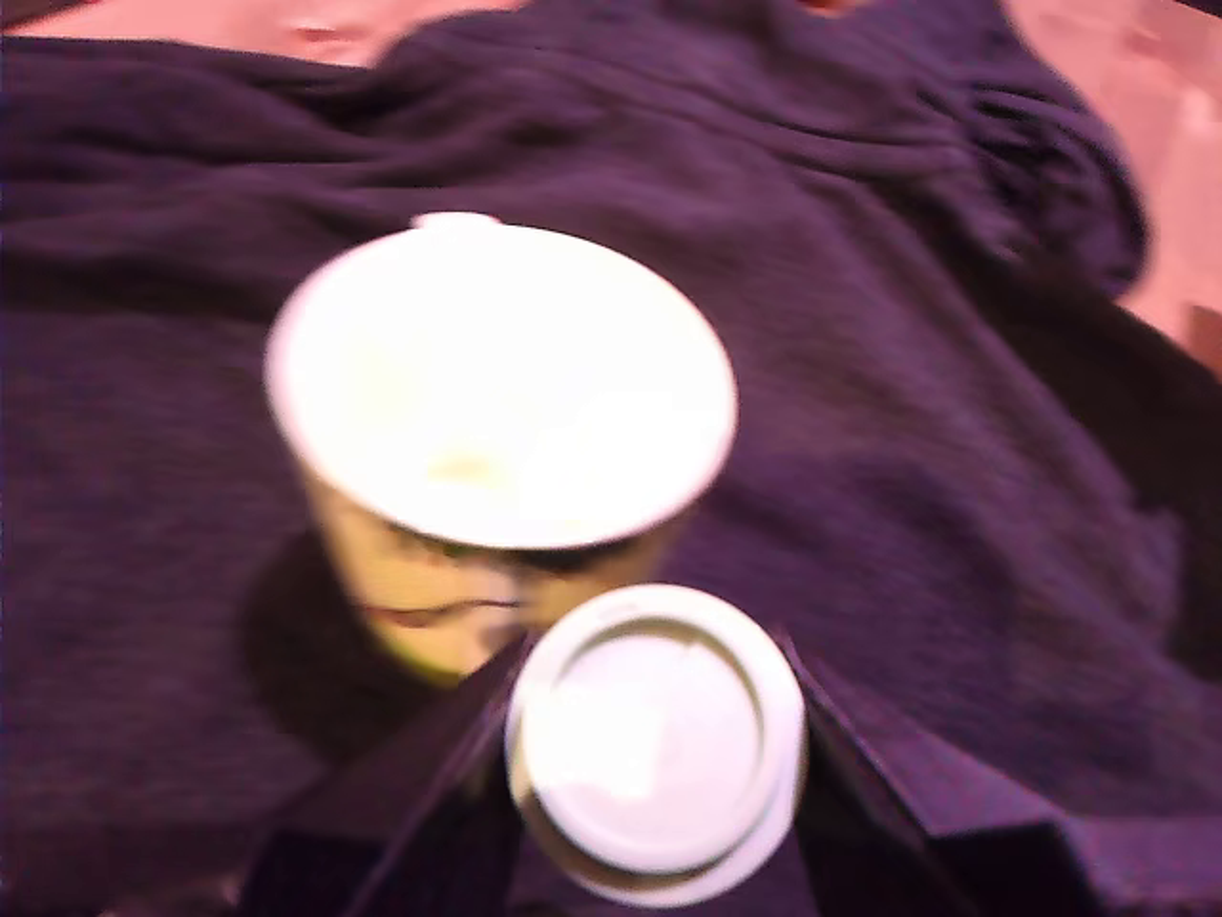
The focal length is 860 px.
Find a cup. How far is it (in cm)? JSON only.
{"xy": [655, 725], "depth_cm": 9.9}
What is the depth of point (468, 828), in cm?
9.2
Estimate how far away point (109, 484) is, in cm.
22.3
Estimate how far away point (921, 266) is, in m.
0.282
